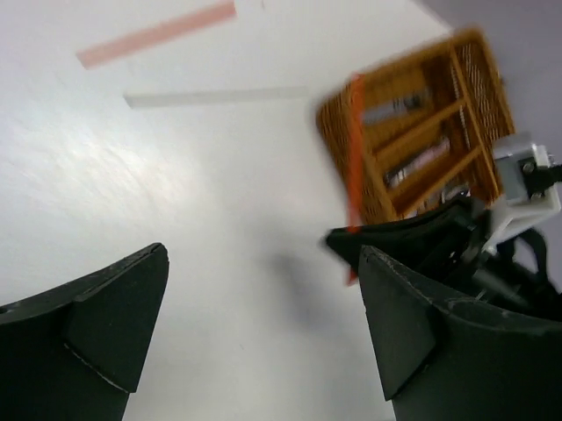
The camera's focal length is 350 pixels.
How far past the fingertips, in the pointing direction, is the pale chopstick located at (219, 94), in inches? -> 10.5 in
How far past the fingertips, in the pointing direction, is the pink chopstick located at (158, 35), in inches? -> 11.1 in
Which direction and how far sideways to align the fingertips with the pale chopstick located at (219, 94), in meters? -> left by 0.059 m
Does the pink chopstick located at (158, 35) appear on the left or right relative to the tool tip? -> left
